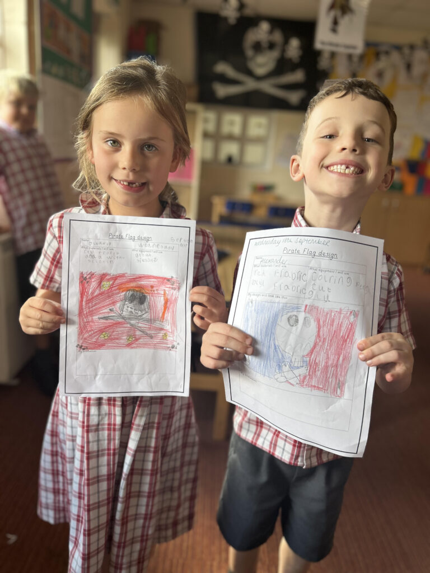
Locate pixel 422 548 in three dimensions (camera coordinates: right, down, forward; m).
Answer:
(0.58, 0.73, 1.14)

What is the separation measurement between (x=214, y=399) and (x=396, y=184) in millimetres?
4172

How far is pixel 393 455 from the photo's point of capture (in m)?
1.56

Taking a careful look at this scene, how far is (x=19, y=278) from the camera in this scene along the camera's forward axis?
1.89m

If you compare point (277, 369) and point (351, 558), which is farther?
point (351, 558)

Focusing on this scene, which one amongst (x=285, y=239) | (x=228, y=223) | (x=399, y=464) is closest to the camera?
(x=285, y=239)

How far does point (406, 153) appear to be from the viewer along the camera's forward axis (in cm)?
504

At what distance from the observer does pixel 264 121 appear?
5.20 meters

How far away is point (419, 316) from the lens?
2281 millimetres

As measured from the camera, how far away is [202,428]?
1.73m

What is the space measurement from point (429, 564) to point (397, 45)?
5.39 m

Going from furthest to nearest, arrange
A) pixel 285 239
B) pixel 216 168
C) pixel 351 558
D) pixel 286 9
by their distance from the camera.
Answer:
pixel 216 168 → pixel 286 9 → pixel 351 558 → pixel 285 239

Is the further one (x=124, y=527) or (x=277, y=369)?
(x=124, y=527)

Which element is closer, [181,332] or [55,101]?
[181,332]

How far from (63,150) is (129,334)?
2.61 meters

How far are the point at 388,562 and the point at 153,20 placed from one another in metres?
5.33

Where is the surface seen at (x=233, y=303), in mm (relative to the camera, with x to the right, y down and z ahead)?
(30, 27, 669)

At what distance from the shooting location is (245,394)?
674mm

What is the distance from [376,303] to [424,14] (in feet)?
16.7

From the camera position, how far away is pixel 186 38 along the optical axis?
15.6 feet

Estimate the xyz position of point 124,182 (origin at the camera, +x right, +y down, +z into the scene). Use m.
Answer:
(-0.15, -0.17, 0.67)

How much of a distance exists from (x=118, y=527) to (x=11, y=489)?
2.29 ft

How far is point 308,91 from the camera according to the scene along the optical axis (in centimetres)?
486
